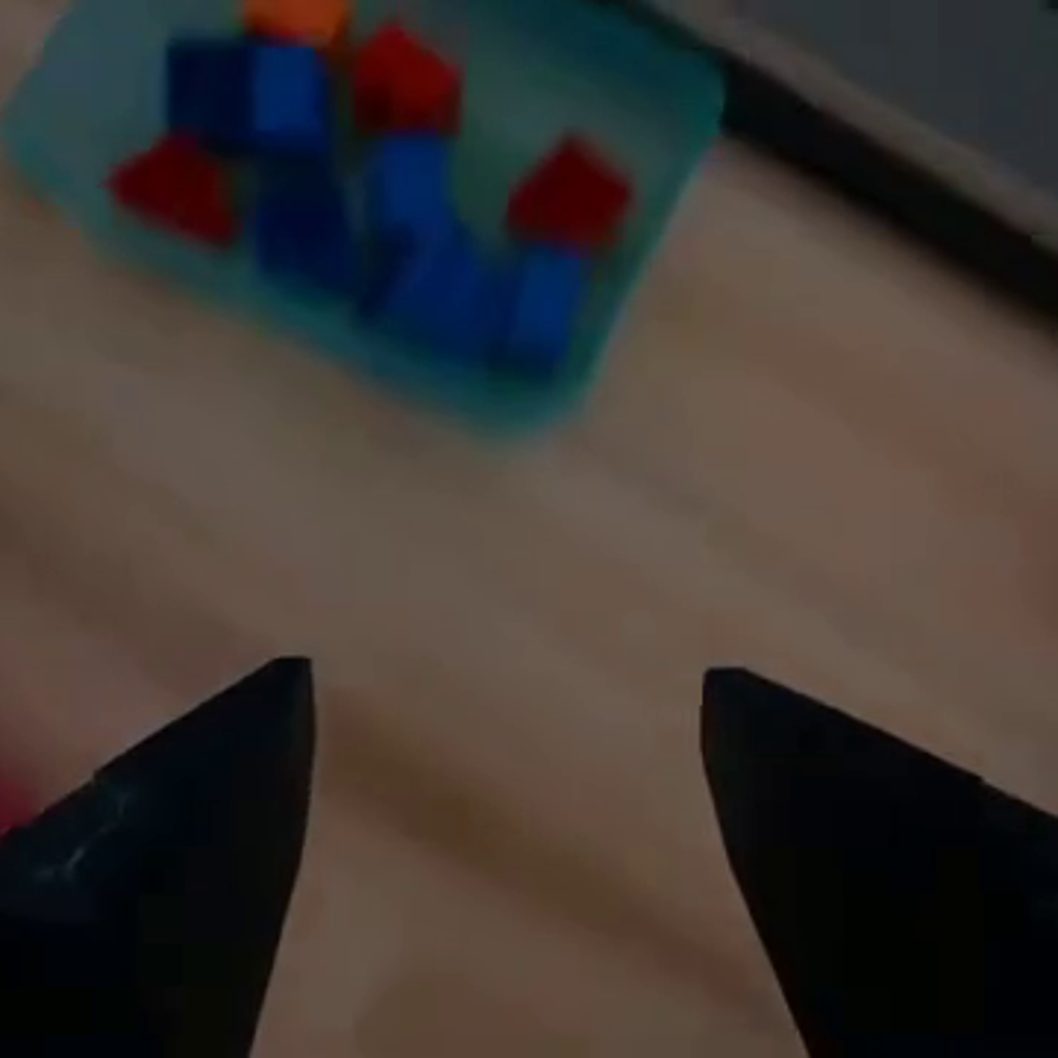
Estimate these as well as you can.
Prompt: left or right: which way does the small blue studded plastic brick at (409, 189) go to reach the red block at (568, 210)?
Response: right

Prompt: Quick check: is the red block at (568, 210) more than 77 mm wide? Answer yes or no.
Response: No.

Prompt: With fingers that open to 60 mm, is the small blue studded plastic brick at (409, 189) narrow enough for the gripper to close around it? Answer yes or no.
Response: Yes.

